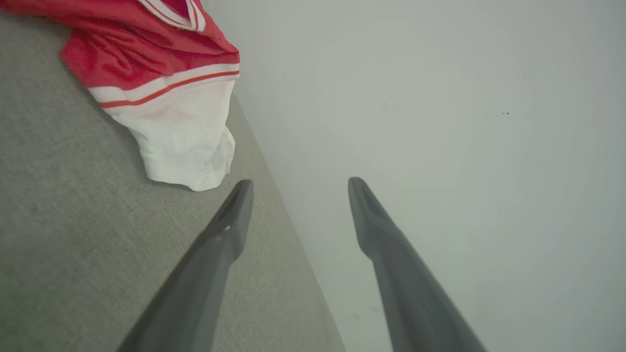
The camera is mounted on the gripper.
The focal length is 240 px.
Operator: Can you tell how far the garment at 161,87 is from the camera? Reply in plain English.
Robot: Its depth is about 19 cm.
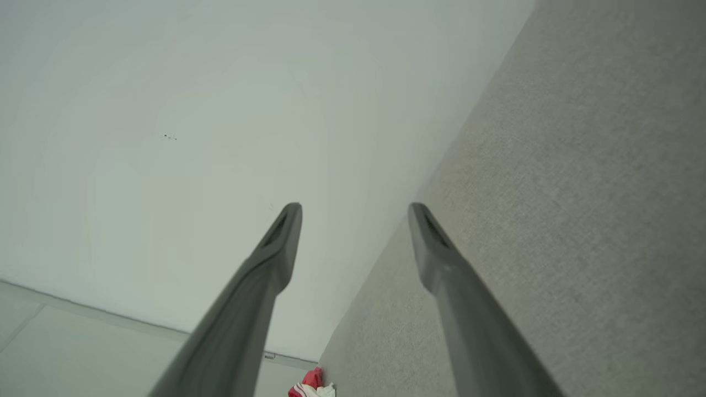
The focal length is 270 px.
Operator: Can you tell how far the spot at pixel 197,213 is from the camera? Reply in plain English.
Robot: Its depth is about 71 cm.
